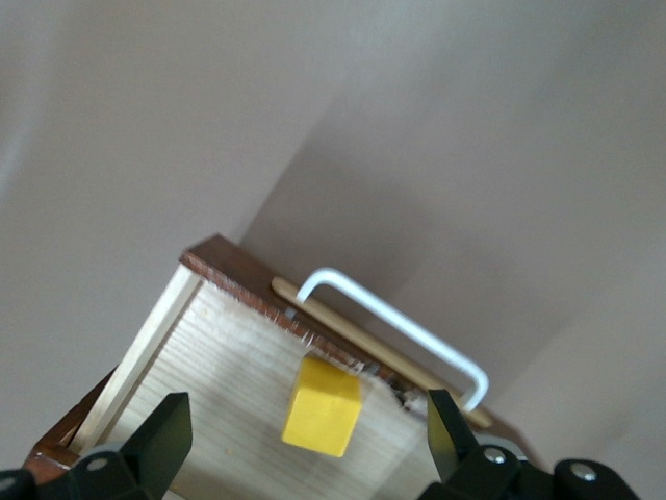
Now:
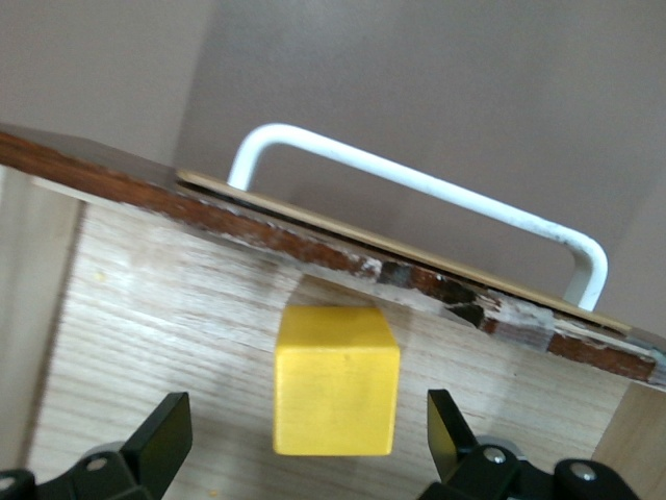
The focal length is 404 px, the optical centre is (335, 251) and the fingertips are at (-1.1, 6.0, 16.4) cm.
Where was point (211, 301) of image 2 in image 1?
[263, 342]
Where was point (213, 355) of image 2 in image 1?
[254, 373]
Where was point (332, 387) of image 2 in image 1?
[321, 415]
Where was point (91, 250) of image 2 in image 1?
[204, 296]
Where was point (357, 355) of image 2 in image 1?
[339, 402]
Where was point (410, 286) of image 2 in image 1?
[376, 375]
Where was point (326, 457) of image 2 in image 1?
[304, 449]
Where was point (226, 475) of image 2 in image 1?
[239, 443]
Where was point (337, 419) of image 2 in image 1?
[318, 431]
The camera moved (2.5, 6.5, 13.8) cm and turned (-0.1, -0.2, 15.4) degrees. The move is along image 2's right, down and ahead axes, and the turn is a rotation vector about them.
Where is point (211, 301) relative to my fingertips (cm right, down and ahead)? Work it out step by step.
In image 1: (263, 342)
Lens distortion: small
With the camera's turn undone = (263, 342) rotated by (0.1, 0.2, -15.4) degrees = (291, 357)
Shift in x = 291 - 211 = 80 px
Pixels from centre = 291 - 335 = -44 px
Depth = (focal length * move right - pixels from centre * move ahead) / shift = (404 * 2.5 - (-44) * 13.8) / 80 = (1010 - (-607.2)) / 80 = 1617.2 / 80 = 20.2 cm
Right of the camera = (x - centre x) * depth / focal length = (211 - 335) * 20.2 / 404 = -6.2 cm
Down from the camera = (y - centre y) * depth / focal length = (301 - 251) * 20.2 / 404 = 2.5 cm
Offset = (right, down, depth) - fingertips = (-6.2, 2.5, 20.2) - (-1.1, 6.0, 16.4) = (-5.1, -3.5, 3.8) cm
Would the fingertips close on that exact spot? no
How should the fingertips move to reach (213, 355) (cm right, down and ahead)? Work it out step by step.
In image 1: (254, 373)
Lens distortion: small
With the camera's turn undone = (254, 373) rotated by (0.1, 0.2, -15.4) degrees = (291, 389)
Shift in x = 291 - 213 = 78 px
Pixels from centre = 291 - 335 = -44 px
Depth = (focal length * move right - pixels from centre * move ahead) / shift = (404 * 2.5 - (-44) * 13.8) / 78 = (1010 - (-607.2)) / 78 = 1617.2 / 78 = 20.7 cm
Right of the camera = (x - centre x) * depth / focal length = (213 - 335) * 20.7 / 404 = -6.3 cm
Down from the camera = (y - centre y) * depth / focal length = (355 - 251) * 20.7 / 404 = 5.3 cm
Offset = (right, down, depth) - fingertips = (-6.3, 5.3, 20.7) - (-1.1, 6.0, 16.4) = (-5.2, -0.7, 4.3) cm
Would the fingertips close on that exact spot? no
